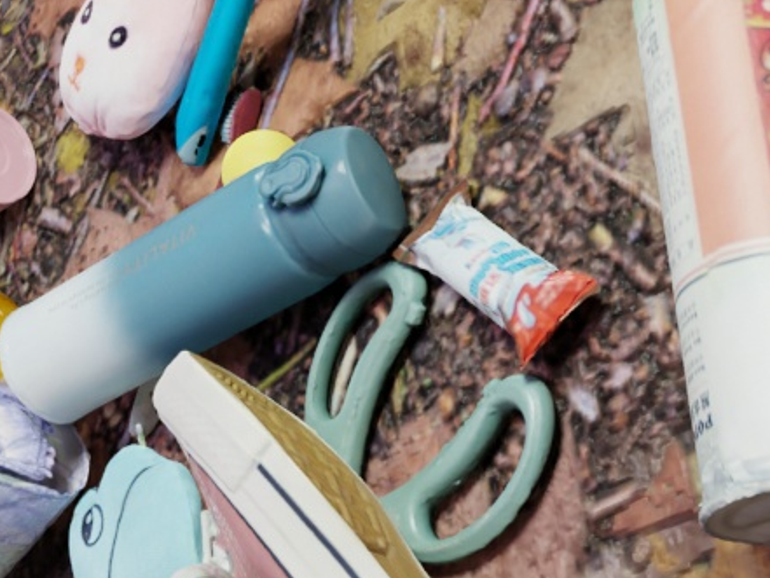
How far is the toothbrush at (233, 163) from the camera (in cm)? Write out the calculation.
Edges: (260, 91), (145, 442)
Real size parallel to the image plane ≈ 18.7 cm
Size in the image = sqrt((260 - 145)^2 + (442 - 91)^2) = 369 px
Focal length ≈ 1600 px
Distance from the camera = focal length * real size / size in the image = 1600 * 18.7 / 369 = 81.1 cm
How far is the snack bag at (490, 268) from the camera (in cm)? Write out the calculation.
Edges: (437, 213), (560, 324)
Real size parallel to the image plane ≈ 6.7 cm
Size in the image = sqrt((560 - 437)^2 + (324 - 213)^2) = 166 px
Distance from the camera = focal length * real size / size in the image = 1600 * 6.7 / 166 = 64.6 cm
